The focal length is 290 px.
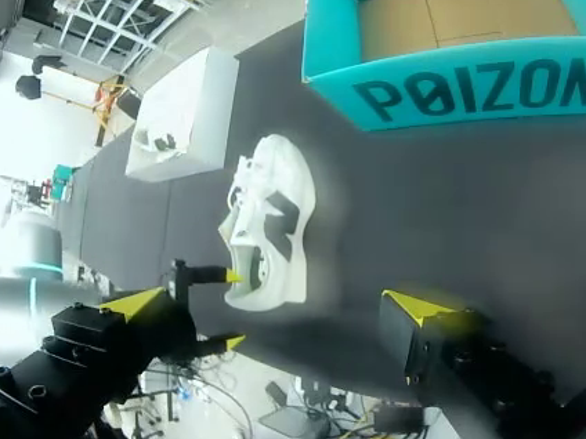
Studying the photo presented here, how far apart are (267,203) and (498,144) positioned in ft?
1.092

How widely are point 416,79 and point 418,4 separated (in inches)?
10.02

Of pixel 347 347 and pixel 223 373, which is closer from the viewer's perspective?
pixel 347 347

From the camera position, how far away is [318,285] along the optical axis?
0.446 metres

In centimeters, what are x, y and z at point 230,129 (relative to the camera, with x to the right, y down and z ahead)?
(-14.3, -20.5, 63.1)

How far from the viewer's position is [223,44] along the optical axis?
2203 millimetres

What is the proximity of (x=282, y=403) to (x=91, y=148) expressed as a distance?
4575mm

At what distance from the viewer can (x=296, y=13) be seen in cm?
169.3

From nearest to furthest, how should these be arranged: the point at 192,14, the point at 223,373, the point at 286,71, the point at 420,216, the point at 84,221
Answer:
1. the point at 420,216
2. the point at 286,71
3. the point at 84,221
4. the point at 223,373
5. the point at 192,14

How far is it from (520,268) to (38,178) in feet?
16.084

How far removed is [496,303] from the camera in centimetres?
28.4

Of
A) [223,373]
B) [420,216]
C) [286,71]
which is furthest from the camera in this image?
[223,373]

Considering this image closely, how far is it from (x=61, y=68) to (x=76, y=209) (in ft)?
11.067

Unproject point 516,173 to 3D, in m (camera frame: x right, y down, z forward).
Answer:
(0.280, -0.048, 0.283)

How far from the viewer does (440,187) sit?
0.348 m

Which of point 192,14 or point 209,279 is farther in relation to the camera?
point 192,14

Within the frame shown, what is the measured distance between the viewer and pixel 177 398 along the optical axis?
1.913 meters

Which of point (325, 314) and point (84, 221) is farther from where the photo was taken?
point (84, 221)

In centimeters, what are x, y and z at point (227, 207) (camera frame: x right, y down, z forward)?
(-13.8, -2.4, 60.3)

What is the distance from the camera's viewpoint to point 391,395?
346 millimetres

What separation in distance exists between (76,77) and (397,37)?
508.3cm

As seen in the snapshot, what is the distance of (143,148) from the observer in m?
0.774

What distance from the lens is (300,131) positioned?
505mm
